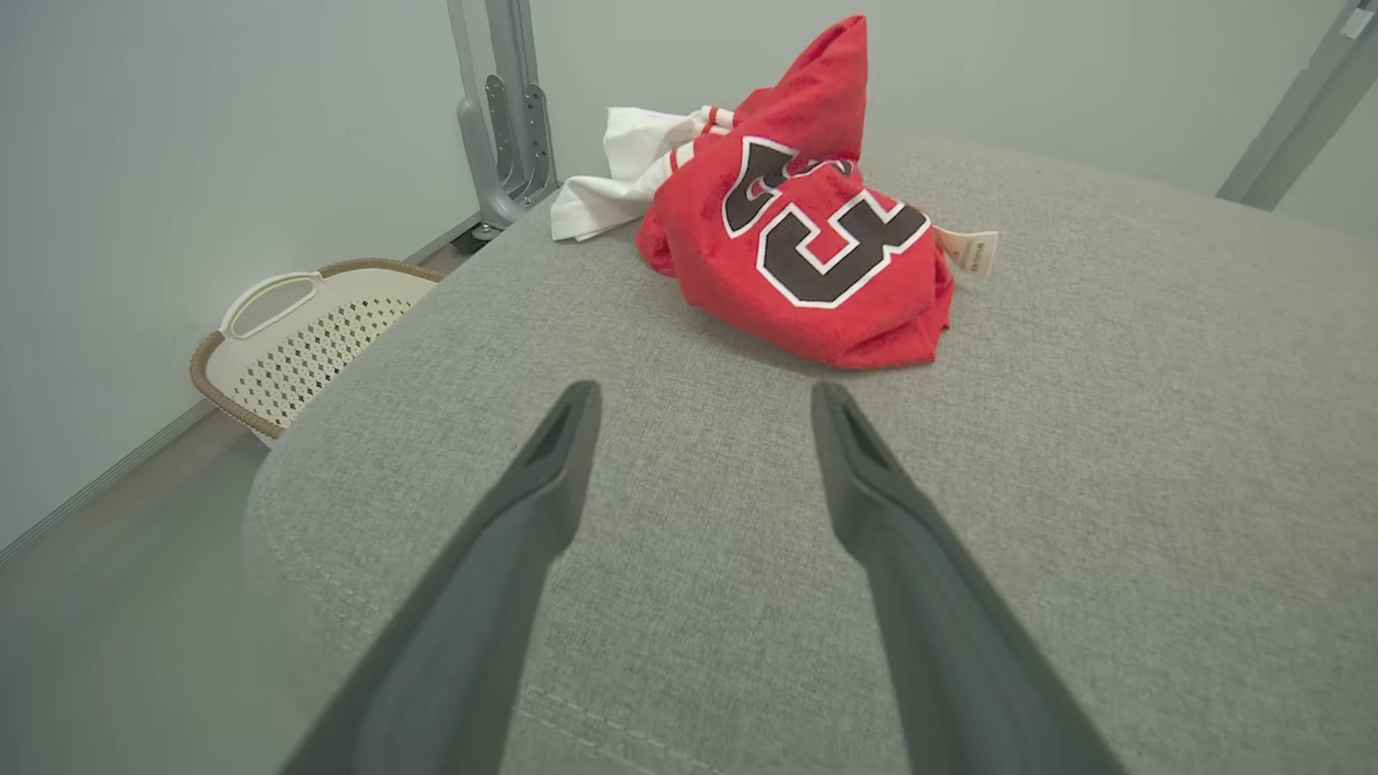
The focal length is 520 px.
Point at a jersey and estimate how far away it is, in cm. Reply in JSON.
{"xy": [797, 270], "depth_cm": 20.8}
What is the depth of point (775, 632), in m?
0.155
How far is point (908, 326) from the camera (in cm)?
21.1
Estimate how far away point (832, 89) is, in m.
0.213
